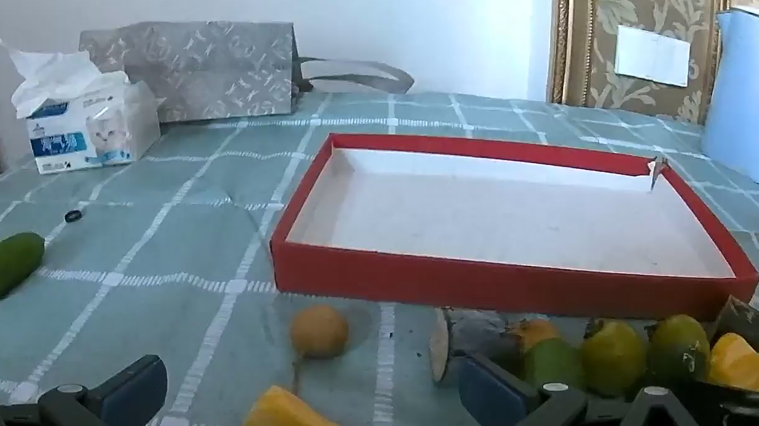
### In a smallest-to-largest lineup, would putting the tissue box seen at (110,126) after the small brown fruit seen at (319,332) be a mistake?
No.

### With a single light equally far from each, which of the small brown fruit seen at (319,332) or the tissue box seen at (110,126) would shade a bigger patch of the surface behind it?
The tissue box.

